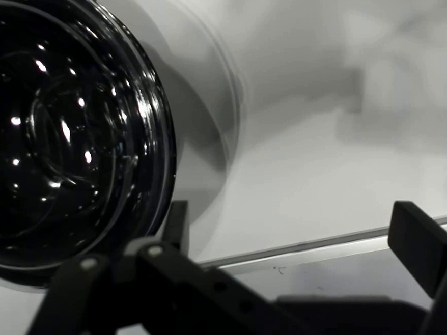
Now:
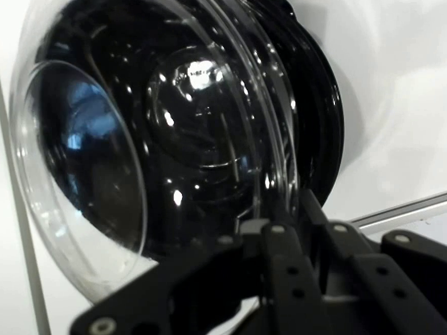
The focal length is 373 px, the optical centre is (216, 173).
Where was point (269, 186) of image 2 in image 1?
moved
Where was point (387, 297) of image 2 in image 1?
on the gripper
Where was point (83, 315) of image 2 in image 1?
on the gripper
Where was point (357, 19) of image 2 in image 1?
[231, 62]
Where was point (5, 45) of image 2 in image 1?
out of view
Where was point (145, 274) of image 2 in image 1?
on the gripper
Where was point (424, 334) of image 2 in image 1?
on the gripper
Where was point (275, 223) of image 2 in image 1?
on the gripper
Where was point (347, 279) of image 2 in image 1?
on the gripper
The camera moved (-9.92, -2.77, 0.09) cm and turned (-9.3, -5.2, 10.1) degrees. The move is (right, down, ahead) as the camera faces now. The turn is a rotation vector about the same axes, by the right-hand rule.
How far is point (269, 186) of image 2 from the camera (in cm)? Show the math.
Same point in image 1: it moved, so can't triangulate
Depth by eye ~ 17.0 cm
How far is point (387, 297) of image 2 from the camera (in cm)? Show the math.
Same point in image 1: it moves with the camera, so can't triangulate
Depth by eye ~ 8.8 cm
